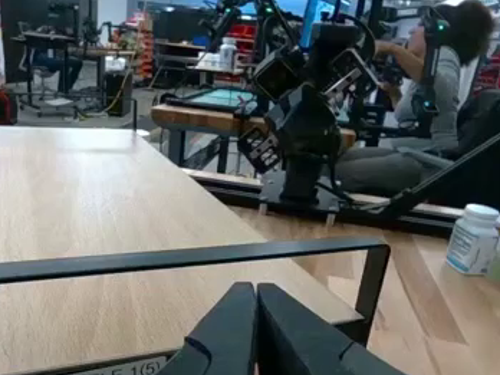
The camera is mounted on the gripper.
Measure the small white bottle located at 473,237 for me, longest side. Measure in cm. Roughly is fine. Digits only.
9
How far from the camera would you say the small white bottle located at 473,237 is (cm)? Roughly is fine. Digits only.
59
